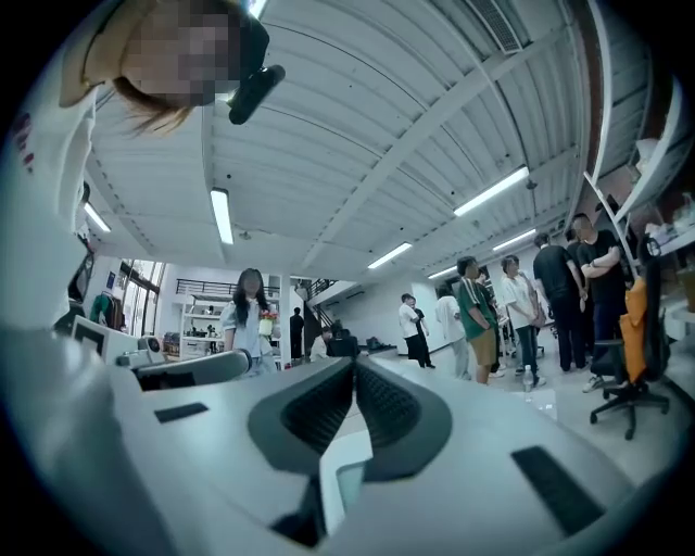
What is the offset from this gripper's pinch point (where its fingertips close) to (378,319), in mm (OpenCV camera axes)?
(1089, 1640, 6026)

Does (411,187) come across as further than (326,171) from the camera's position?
Yes

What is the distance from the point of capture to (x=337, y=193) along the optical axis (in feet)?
7.439

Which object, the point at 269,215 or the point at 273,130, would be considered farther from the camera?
the point at 269,215

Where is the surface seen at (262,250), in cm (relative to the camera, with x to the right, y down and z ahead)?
(-202.6, -59.0, 347.9)

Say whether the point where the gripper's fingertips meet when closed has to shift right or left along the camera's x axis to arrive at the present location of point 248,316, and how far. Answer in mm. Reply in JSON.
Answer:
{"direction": "left", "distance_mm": 857}

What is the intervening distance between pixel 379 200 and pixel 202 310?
4276 millimetres

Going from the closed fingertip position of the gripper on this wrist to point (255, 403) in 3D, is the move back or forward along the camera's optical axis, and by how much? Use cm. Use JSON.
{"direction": "back", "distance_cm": 3.9}

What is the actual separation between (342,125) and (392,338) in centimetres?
609.1

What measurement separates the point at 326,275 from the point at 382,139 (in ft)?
12.580

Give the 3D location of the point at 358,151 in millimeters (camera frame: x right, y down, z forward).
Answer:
(100, -1456, 1644)

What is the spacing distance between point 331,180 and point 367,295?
5.040 m

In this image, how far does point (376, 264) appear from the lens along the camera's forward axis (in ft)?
12.538

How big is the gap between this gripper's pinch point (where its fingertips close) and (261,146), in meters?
2.185

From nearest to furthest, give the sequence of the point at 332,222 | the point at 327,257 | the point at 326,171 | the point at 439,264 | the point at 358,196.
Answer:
1. the point at 326,171
2. the point at 358,196
3. the point at 332,222
4. the point at 327,257
5. the point at 439,264

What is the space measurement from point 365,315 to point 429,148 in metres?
5.837

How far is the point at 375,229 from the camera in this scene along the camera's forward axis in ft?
10.652

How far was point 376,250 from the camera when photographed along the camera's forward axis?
4.126 meters

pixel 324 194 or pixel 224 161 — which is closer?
pixel 224 161

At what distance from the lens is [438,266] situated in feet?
17.767

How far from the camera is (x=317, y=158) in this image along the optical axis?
167.6 centimetres

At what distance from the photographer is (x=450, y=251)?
4.565 meters

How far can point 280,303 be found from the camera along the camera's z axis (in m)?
3.719

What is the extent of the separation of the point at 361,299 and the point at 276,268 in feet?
12.159

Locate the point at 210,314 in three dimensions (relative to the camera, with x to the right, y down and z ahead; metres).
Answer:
(-3.100, 0.852, 2.923)

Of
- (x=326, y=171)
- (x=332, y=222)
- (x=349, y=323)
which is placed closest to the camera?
(x=326, y=171)

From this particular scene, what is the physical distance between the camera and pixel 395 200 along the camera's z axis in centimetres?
249.4
